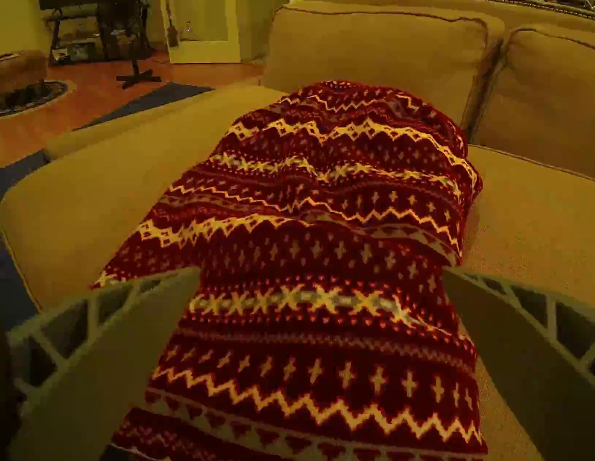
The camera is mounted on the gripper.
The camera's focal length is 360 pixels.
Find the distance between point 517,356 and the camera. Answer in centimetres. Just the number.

7.7

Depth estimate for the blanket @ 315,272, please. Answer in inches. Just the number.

9.6

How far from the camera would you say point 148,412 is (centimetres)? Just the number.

23.0

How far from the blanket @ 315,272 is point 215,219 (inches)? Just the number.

5.3

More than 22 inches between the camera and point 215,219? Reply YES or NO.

NO

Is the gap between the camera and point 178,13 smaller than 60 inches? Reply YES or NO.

NO

